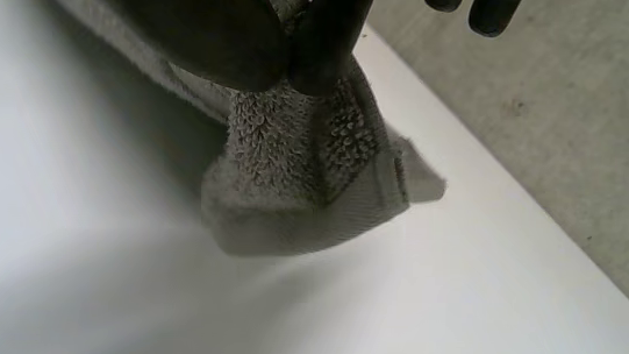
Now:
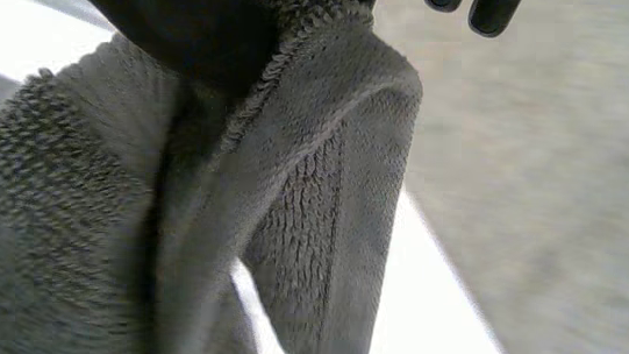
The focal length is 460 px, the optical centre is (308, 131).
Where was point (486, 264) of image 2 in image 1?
[403, 22]
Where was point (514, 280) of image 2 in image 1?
[425, 25]
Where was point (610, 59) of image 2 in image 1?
out of view
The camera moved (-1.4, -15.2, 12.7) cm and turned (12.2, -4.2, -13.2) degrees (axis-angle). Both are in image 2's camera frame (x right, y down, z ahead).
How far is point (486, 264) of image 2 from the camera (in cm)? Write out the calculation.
In image 1: (403, 22)
Lens distortion: small
Without the rotation = (403, 22) rotated by (-12.2, 4.2, 13.2) degrees = (447, 148)
Disparity in y = 148 − 264 = -116 px
Pixels from centre = 148 − 131 = 17 px
Depth = (focal length × move down − pixels from centre × move ahead) ÷ disparity = (460 × (-15.2) − 17 × 12.7) ÷ (-116) = (-6992 − 215.9) ÷ (-116) = -7207.9 ÷ (-116) = 62.1 cm
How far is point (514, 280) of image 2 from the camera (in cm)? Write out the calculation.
In image 1: (425, 25)
Lens distortion: small
Without the rotation = (425, 25) rotated by (-12.2, 4.2, 13.2) degrees = (469, 156)
Disparity in y = 156 − 280 = -124 px
Pixels from centre = 156 − 131 = 25 px
Depth = (focal length × move down − pixels from centre × move ahead) ÷ disparity = (460 × (-15.2) − 25 × 12.7) ÷ (-124) = (-6992 − 317.5) ÷ (-124) = -7309.5 ÷ (-124) = 58.9 cm
